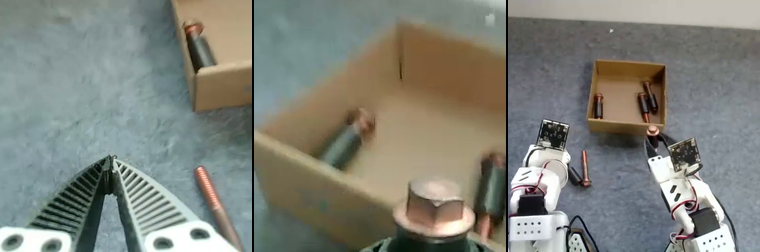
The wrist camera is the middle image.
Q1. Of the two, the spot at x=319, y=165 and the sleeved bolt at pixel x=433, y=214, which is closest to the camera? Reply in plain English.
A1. the sleeved bolt at pixel x=433, y=214

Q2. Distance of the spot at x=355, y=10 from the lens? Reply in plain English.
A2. Close to 0.461 m.

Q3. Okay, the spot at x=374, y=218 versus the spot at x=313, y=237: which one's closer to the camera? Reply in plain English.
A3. The closer one is the spot at x=374, y=218.

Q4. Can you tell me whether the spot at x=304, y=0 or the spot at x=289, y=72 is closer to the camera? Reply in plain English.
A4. The spot at x=289, y=72 is closest.

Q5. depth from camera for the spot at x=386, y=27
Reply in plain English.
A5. Its depth is about 0.435 m.

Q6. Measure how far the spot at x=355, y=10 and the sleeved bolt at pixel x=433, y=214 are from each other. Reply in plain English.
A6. The distance is about 0.383 m.

